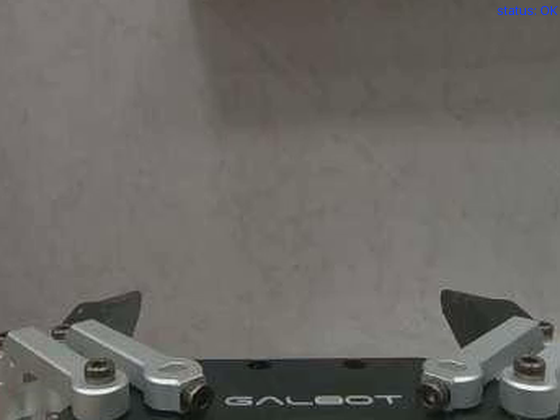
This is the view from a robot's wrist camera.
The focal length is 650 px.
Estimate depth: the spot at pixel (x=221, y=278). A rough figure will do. approximately 65 centimetres
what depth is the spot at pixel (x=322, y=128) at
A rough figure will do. approximately 60 centimetres
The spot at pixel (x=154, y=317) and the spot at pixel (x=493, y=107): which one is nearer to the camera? the spot at pixel (x=493, y=107)
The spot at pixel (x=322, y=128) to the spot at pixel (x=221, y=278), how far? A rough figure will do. approximately 18 centimetres
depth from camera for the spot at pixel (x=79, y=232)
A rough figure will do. approximately 66 centimetres
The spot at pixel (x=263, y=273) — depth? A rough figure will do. approximately 64 centimetres
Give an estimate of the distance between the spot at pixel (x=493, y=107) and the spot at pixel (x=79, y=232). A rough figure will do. approximately 42 centimetres
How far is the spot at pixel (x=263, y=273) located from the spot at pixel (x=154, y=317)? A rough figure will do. approximately 13 centimetres
